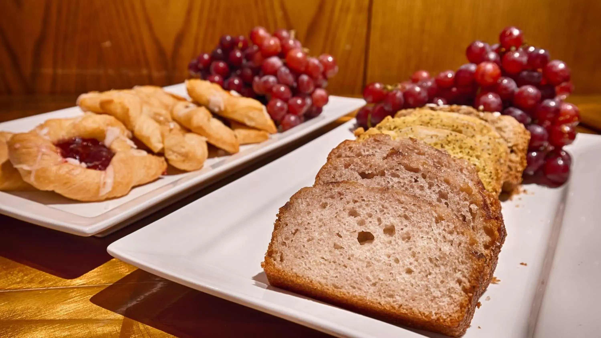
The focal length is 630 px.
Input: What's the z-distance of the pastry at column 83, row 158 from the camera?
a. 18.7 cm
b. 27.6 cm
c. 59.9 cm
d. 40.6 cm
Output: d
Input: Can you estimate how long the pastry at column 83, row 158 is?
a. 9.9 cm
b. 4.6 cm
Output: a
Input: The sliced loaf of bread at column 503, row 130 and the slice of bread at column 423, row 183: distance?
a. 6.8 cm
b. 12.8 cm
c. 24.4 cm
Output: b
Input: Quick question, how long is the red jam filling?
a. 3.8 cm
b. 2.0 cm
Output: a
